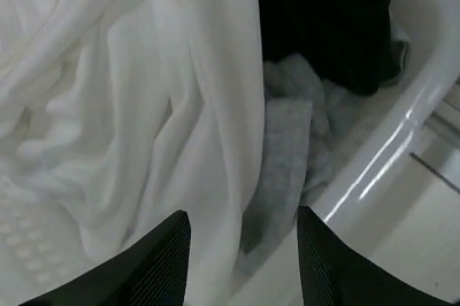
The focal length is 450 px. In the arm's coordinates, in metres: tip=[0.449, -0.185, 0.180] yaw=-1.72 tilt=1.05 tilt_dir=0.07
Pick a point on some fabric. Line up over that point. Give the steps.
Fabric: pixel (87, 7)
Where the gripper would land: (338, 221)
Gap right in the picture ≈ -0.064 m
Gap up in the picture ≈ 0.084 m
Picture right, in the arm's axes = (cos(yaw), sin(yaw)) = (cos(-1.72), sin(-1.72)) = (-0.149, -0.989)
Picture up, in the arm's axes = (-sin(yaw), cos(yaw)) = (0.989, -0.149)
Move = gap right × picture right + gap up × picture up = -0.064 × (-0.149, -0.989) + 0.084 × (0.989, -0.149) = (0.093, 0.051) m
New position = tip + move = (0.449, -0.185) + (0.093, 0.051) = (0.542, -0.134) m
Length of the move = √(0.093² + 0.051²) = 0.106 m
Lined up to begin with (within 0.02 m)? 0.106 ≥ 0.02, so no
